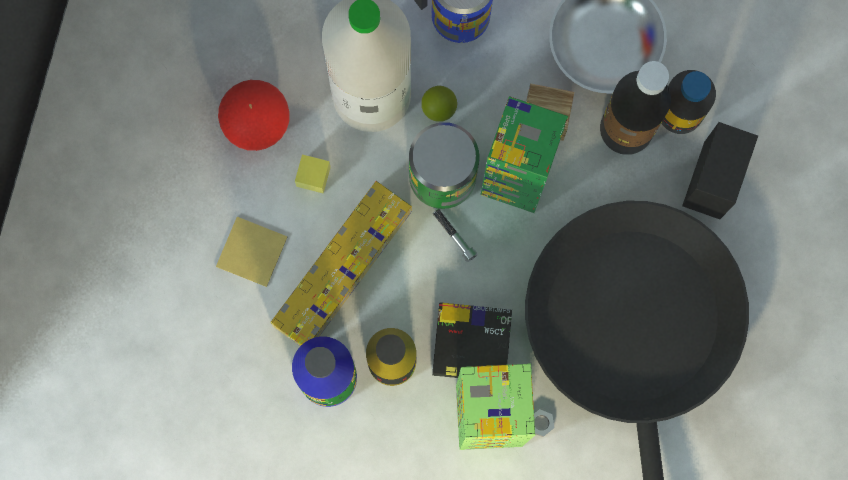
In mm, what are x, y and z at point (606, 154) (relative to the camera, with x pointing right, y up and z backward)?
(202, 95, -2024)

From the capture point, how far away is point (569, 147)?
79.73 inches

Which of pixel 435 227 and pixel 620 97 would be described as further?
pixel 435 227

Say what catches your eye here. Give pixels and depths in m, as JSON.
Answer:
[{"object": "bottle", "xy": [324, 371], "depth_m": 1.804}, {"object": "box", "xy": [522, 154], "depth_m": 1.821}]

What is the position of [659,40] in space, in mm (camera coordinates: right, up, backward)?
(261, 221, -2024)

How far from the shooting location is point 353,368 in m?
1.86

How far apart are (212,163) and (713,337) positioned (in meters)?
0.58

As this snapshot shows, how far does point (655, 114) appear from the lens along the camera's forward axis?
1.87 meters

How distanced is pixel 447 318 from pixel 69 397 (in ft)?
1.37

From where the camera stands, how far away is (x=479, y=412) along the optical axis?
1759mm

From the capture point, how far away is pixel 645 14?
2035 millimetres

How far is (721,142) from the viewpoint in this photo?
75.79 inches

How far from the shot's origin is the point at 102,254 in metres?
2.00

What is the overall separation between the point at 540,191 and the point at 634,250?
16.9 centimetres

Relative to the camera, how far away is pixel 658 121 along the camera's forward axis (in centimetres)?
188.8

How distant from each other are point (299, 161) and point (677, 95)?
420mm
